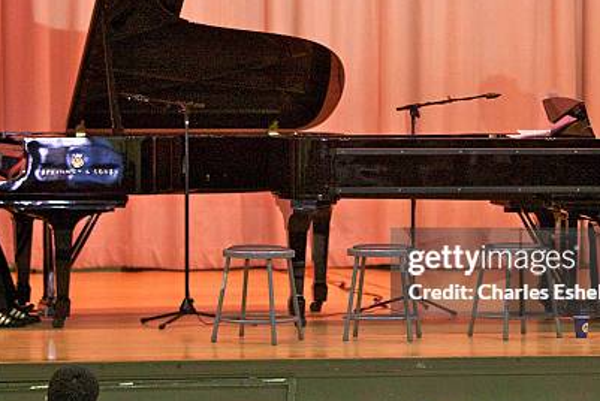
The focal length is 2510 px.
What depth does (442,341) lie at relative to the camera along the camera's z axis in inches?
487

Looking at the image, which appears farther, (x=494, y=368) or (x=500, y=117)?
(x=500, y=117)

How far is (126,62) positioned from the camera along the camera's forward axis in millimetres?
13435

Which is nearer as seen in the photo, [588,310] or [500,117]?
[588,310]

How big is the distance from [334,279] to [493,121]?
1914mm

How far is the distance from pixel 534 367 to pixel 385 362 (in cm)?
72

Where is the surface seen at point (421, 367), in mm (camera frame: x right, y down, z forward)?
(566, 780, 11754)

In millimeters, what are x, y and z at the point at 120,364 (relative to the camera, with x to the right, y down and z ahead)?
(-821, 749, 11498)

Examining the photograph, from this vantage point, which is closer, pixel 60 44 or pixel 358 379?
pixel 358 379

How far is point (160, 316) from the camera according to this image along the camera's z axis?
13.6 metres

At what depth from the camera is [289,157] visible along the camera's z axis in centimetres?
1308

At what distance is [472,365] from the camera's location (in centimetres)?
1178

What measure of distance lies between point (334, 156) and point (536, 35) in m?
5.73

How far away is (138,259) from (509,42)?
3.15m

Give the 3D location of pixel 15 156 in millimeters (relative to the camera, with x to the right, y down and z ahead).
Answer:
(-1487, -231, 13146)

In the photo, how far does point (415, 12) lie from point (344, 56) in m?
0.63

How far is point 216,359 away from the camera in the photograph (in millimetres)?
11608

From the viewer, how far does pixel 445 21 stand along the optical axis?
18108mm

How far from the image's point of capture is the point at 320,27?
1794 centimetres

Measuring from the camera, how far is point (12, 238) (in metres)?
17.4

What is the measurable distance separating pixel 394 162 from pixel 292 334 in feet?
3.36
